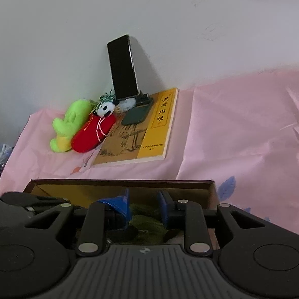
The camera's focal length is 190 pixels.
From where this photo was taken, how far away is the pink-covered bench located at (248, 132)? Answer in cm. Around 30.6 centimeters.
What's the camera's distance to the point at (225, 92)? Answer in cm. Maybe 41.3 centimeters.
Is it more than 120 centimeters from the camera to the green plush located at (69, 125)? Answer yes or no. no
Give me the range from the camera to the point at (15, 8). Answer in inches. Estimated at 14.7 inches.
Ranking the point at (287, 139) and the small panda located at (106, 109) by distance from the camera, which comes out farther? I think the small panda located at (106, 109).
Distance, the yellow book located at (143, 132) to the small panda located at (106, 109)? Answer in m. Around 0.136 meters.
